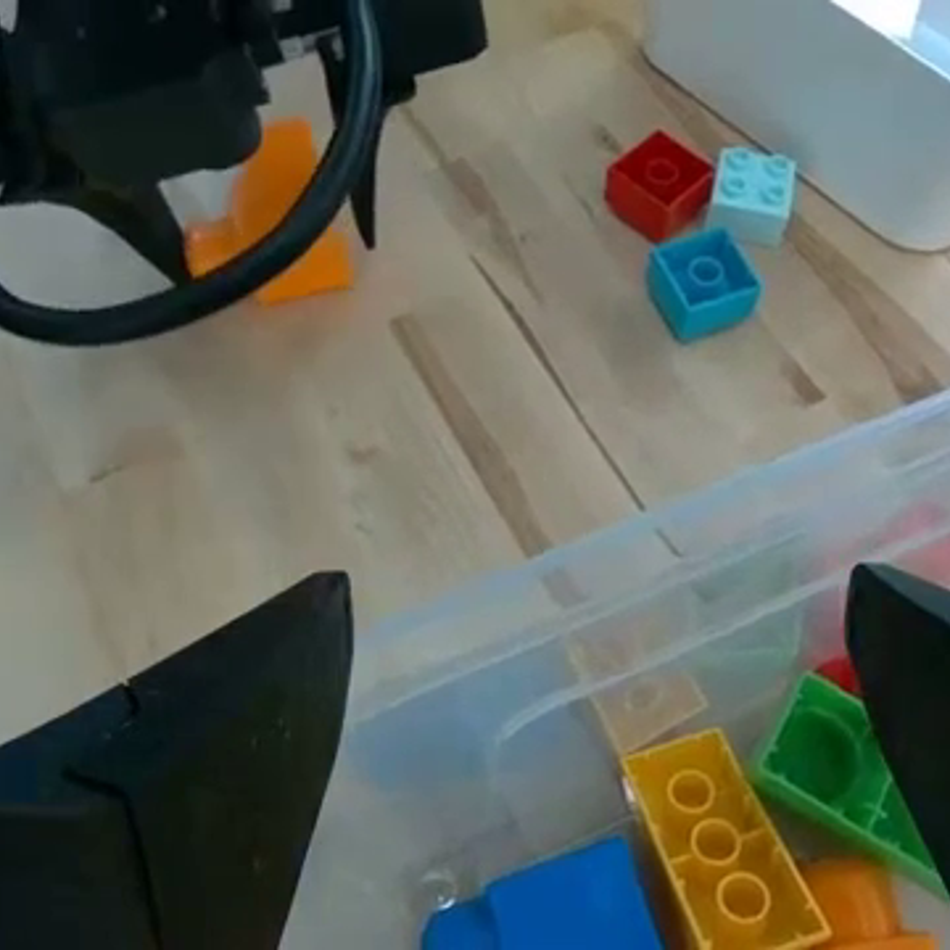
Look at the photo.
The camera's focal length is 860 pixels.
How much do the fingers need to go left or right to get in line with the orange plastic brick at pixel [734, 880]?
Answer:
40 mm right
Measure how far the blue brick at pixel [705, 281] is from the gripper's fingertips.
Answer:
247 mm
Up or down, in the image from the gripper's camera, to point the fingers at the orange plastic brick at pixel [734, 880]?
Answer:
down
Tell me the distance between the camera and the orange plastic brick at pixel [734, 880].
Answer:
222 mm
